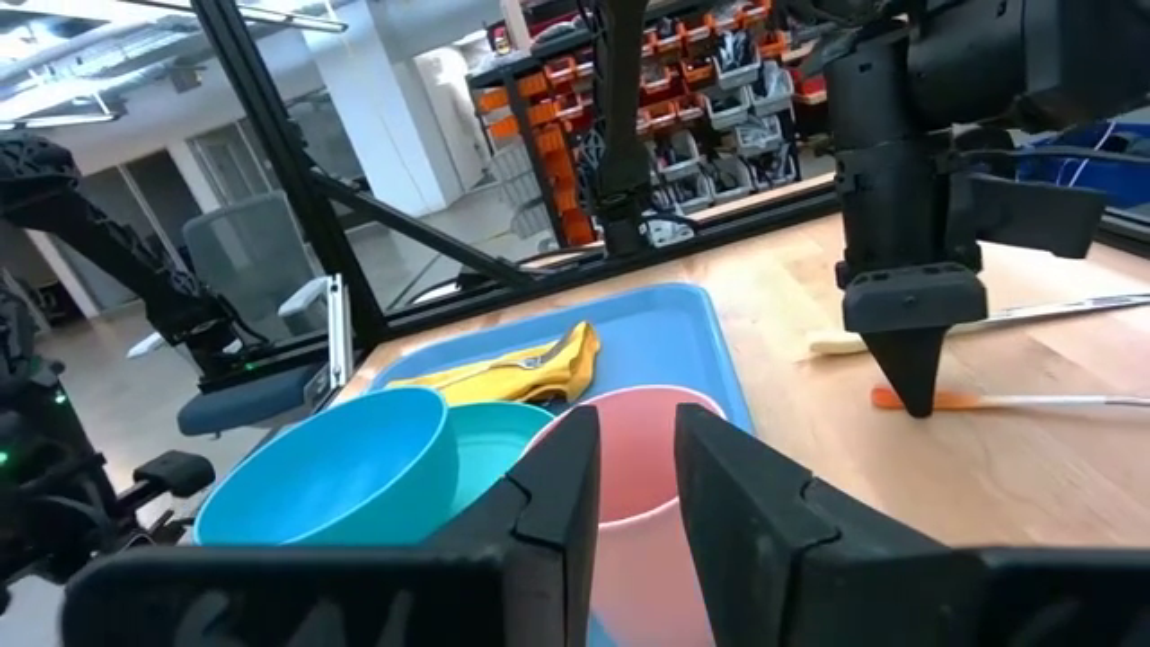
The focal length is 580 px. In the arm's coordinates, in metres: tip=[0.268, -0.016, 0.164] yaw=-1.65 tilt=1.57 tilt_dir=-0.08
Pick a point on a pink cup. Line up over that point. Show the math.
Pink cup: pixel (649, 608)
Where the gripper would land: below the image
Gap right in the image ≈ -0.017 m
Gap up in the image ≈ 0.053 m
Image right, in the arm's axes = (cos(yaw), sin(yaw)) = (cos(-1.65), sin(-1.65)) = (-0.079, -0.997)
Image up, in the arm's axes = (-sin(yaw), cos(yaw)) = (0.997, -0.079)
Move = gap right * image right + gap up * image up = -0.017 * (-0.079, -0.997) + 0.053 * (0.997, -0.079) = (0.054, 0.013) m
Target = tip + move = (0.268, -0.016) + (0.054, 0.013) = (0.322, -0.003) m
Distance to move = sqrt(0.054^2 + 0.013^2) = 0.056 m
Lined up before the move (within 0.02 m)? 0.056 >= 0.02, so no
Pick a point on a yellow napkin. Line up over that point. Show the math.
Yellow napkin: pixel (561, 378)
Where the gripper would land: below the image
Gap right in the image ≈ -0.064 m
Gap up in the image ≈ 0.309 m
Image right, in the arm's axes = (cos(yaw), sin(yaw)) = (cos(-1.65), sin(-1.65)) = (-0.079, -0.997)
Image up, in the arm's axes = (-sin(yaw), cos(yaw)) = (0.997, -0.079)
Move = gap right * image right + gap up * image up = -0.064 * (-0.079, -0.997) + 0.309 * (0.997, -0.079) = (0.313, 0.039) m
Target = tip + move = (0.268, -0.016) + (0.313, 0.039) = (0.581, 0.023) m
Distance to move = sqrt(0.313^2 + 0.039^2) = 0.315 m
Lined up before the move (within 0.02 m)? 0.315 >= 0.02, so no
